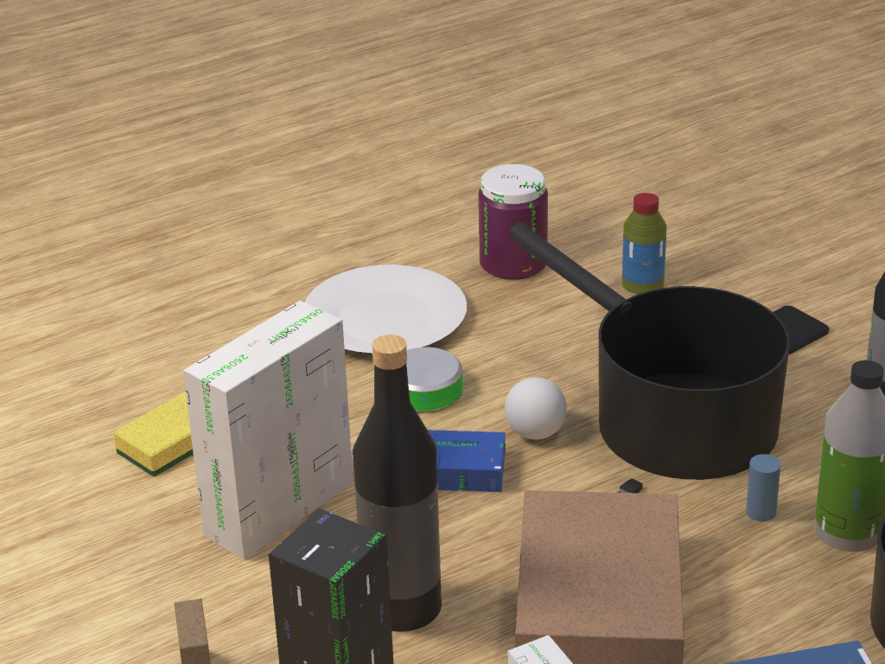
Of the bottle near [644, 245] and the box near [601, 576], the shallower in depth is the box.
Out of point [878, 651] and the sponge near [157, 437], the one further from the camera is the sponge near [157, 437].
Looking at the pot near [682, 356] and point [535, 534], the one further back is the pot near [682, 356].
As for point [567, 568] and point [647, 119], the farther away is point [647, 119].
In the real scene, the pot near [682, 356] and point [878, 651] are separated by 0.47 m, point to point.
